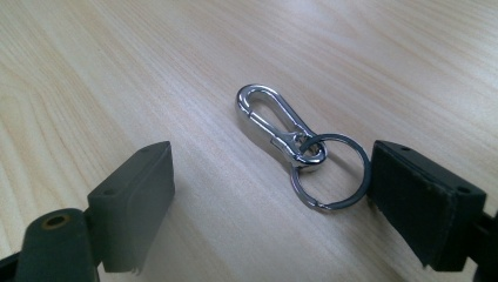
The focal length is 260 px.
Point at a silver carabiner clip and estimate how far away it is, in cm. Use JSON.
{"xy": [285, 140], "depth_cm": 11.2}
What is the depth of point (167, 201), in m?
0.10
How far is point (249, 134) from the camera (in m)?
0.12
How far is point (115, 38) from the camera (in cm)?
14.9
